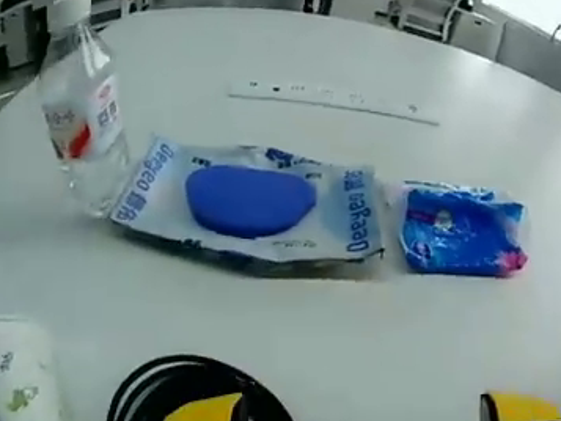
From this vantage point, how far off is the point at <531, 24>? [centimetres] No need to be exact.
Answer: Around 231 centimetres.
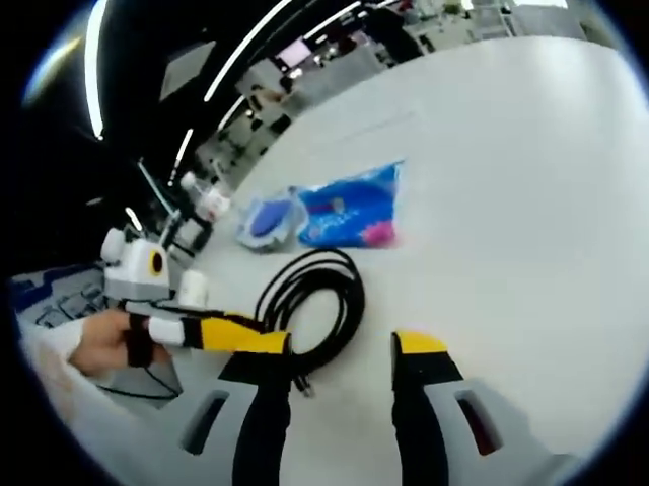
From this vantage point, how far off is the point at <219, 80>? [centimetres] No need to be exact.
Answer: Around 291 centimetres.
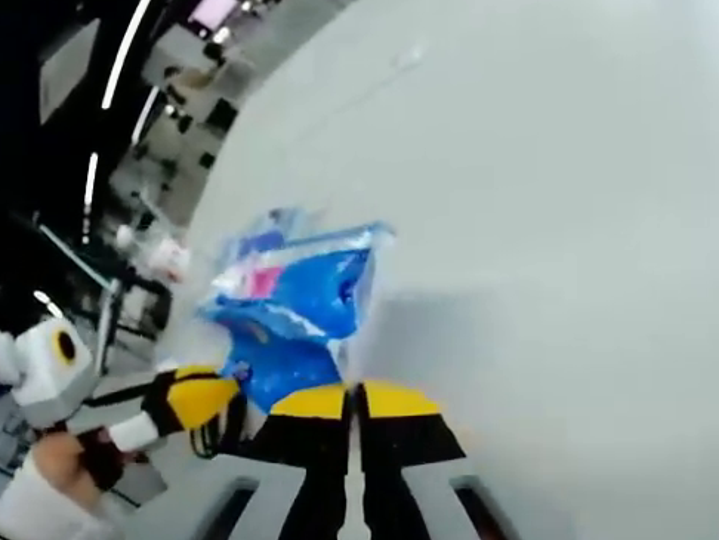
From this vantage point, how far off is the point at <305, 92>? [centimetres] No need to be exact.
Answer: Around 53 centimetres.
